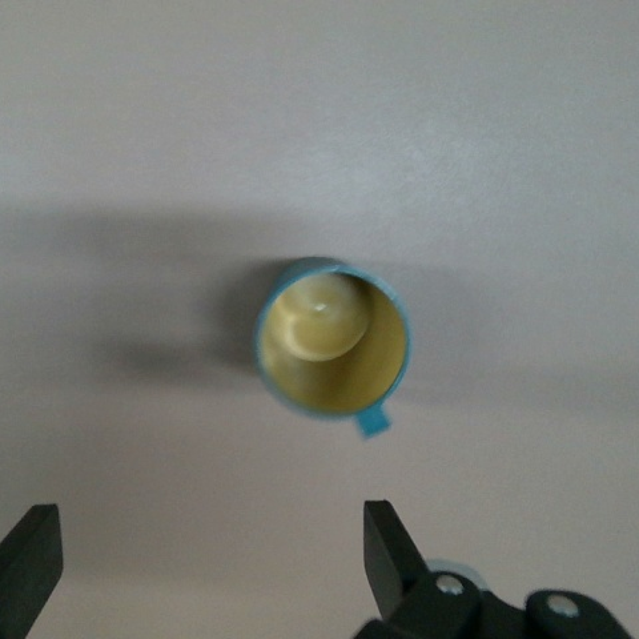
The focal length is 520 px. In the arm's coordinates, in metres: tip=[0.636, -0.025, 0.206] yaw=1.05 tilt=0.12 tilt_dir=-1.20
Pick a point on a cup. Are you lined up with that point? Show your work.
Cup: at (332, 336)
Spot straight below the gripper: (252, 343)
Gap right in the picture ≈ 0.057 m
Gap up in the picture ≈ 0.006 m
Picture right, in the arm's axes = (cos(yaw), sin(yaw)) = (cos(1.05), sin(1.05)) = (0.498, 0.867)
Picture up, in the arm's axes = (-sin(yaw), cos(yaw)) = (-0.867, 0.498)
Move = gap right × picture right + gap up × picture up = 0.057 × (0.498, 0.867) + 0.006 × (-0.867, 0.498) = (0.023, 0.052) m
Target = tip + move = (0.636, -0.025) + (0.023, 0.052) = (0.659, 0.027) m
Distance to move = √(0.023² + 0.052²) = 0.057 m
Lined up (within 0.02 m)? 0.057 ≥ 0.02, so no
